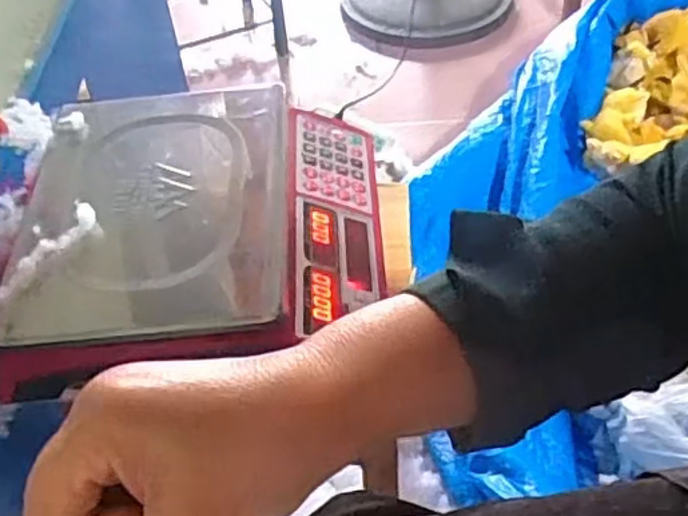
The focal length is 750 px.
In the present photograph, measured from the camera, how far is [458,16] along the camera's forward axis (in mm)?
1785

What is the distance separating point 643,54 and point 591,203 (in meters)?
1.241

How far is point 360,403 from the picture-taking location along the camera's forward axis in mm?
259

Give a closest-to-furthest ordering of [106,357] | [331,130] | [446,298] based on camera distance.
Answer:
[446,298], [106,357], [331,130]

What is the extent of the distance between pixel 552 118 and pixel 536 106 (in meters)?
0.060

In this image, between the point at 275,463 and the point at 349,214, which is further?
the point at 349,214

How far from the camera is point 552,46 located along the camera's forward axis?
4.608 ft

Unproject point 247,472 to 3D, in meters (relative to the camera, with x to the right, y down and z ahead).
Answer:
(-0.031, 0.069, 0.242)

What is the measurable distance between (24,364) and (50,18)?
1.414ft

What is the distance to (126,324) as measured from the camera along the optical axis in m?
0.561

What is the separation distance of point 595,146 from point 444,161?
259mm

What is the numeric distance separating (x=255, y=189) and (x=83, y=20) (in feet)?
3.407

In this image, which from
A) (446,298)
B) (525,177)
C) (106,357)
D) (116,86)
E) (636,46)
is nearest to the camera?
(446,298)

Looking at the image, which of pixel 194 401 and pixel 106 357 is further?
pixel 106 357

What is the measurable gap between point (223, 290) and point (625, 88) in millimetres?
1040

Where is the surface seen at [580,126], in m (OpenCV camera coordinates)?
(0.416, -0.231, 1.313)

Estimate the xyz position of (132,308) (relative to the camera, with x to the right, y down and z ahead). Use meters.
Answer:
(-0.159, 0.038, 0.567)

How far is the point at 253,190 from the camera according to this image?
2.204 feet

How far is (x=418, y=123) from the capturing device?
5.188 ft

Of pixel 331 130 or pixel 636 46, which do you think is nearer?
pixel 331 130

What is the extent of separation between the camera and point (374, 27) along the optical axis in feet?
5.807

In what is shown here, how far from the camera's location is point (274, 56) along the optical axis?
175.7cm

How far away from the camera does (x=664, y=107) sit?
4.551 ft
